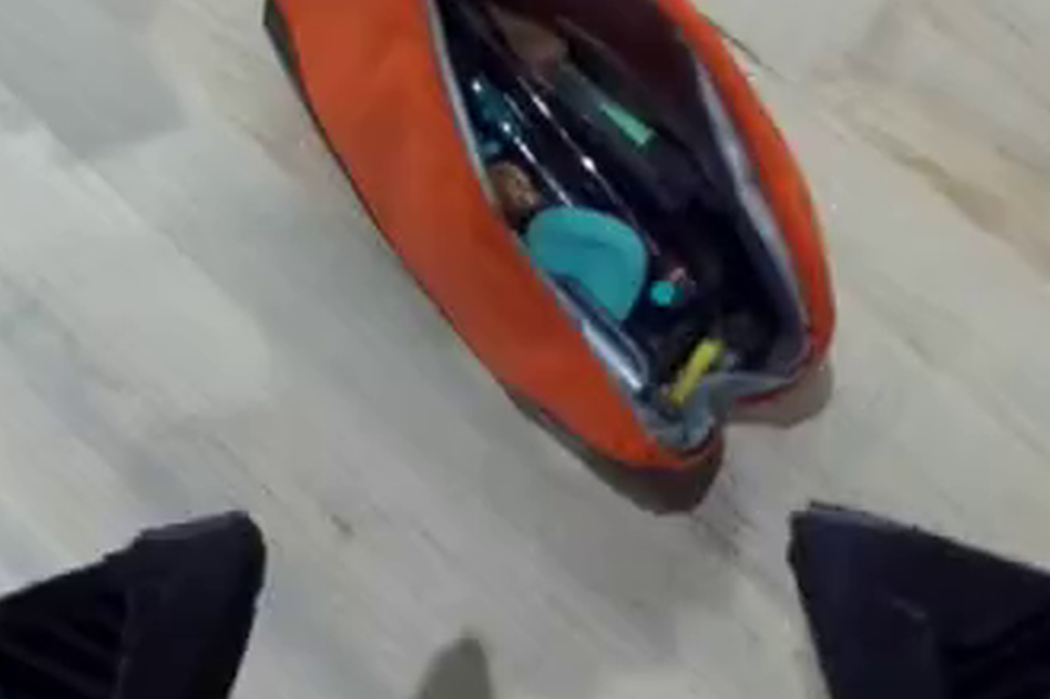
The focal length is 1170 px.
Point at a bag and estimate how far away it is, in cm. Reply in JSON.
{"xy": [553, 167], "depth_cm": 35.8}
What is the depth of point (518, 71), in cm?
36.5
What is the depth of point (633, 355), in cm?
33.5
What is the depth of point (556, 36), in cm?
35.8
